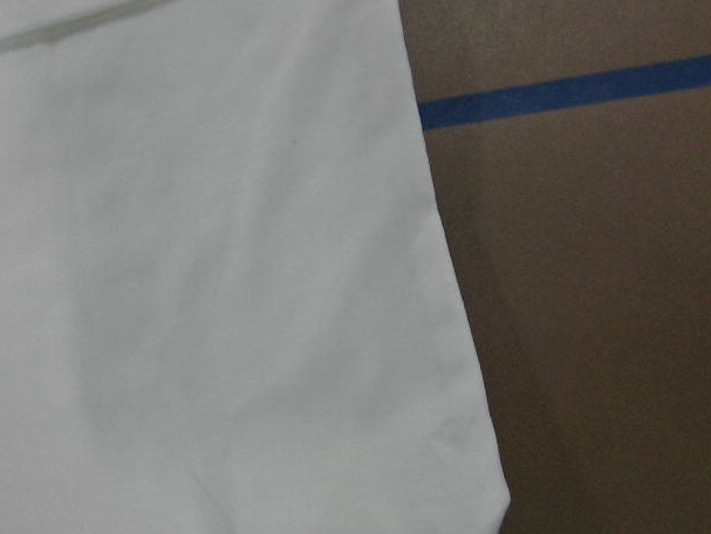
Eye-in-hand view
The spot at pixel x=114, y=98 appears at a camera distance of 194 mm.
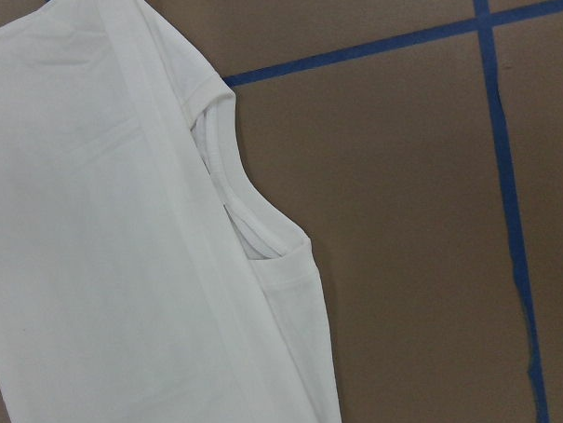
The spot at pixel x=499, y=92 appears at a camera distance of 316 mm.
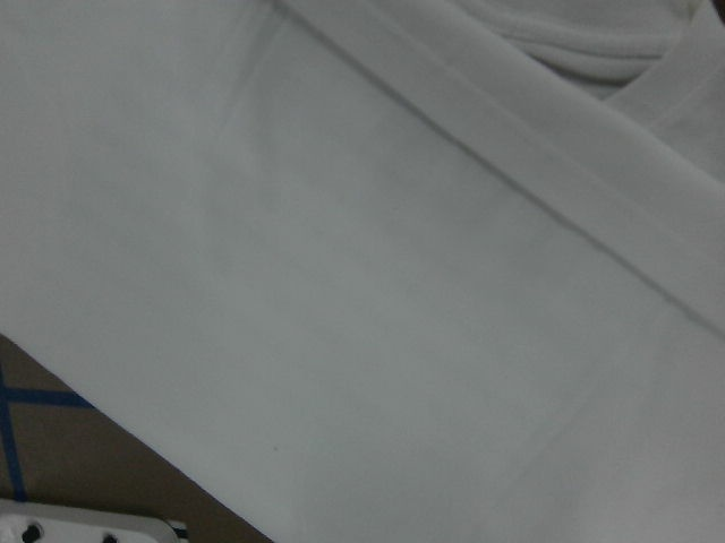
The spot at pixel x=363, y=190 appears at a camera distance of 274 mm.
